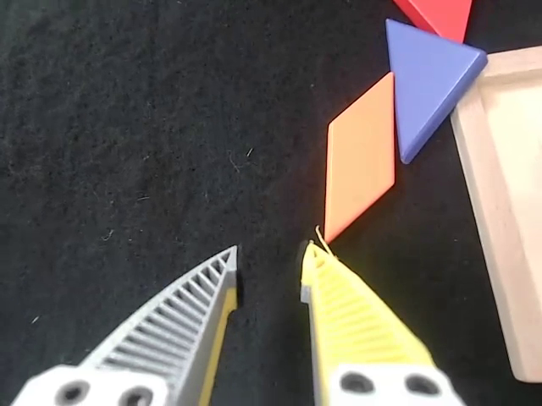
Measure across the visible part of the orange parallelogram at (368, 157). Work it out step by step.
Real size ≈ 2.5 cm
Opposite edges: (328, 156), (394, 158)
Size in pixels = √((394 − 328)² + (158 − 156)²) = 66 px
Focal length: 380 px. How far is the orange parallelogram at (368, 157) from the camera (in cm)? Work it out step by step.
Depth = focal length × real size ÷ size in pixels = 380 × 2.5 ÷ 66 = 14.4 cm
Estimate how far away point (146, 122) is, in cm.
17.1
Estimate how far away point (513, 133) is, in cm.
14.8
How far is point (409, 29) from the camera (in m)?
0.15
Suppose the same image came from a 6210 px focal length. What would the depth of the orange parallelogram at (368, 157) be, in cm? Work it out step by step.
Depth = focal length × real size ÷ size in pixels = 6210 × 2.5 ÷ 66 = 235.2 cm
